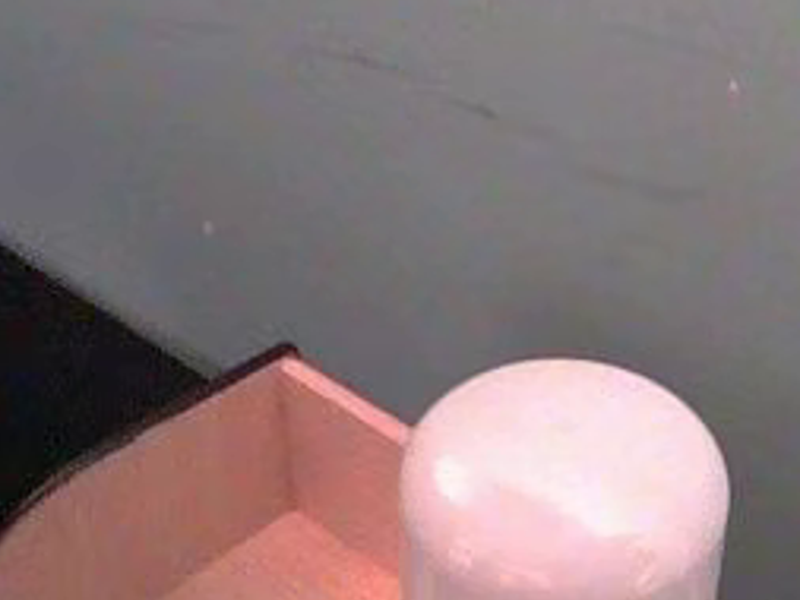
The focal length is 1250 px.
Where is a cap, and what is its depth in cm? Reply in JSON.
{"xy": [567, 494], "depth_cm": 12.1}
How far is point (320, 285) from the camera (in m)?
0.48
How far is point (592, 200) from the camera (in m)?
0.37
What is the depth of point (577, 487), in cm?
12.1
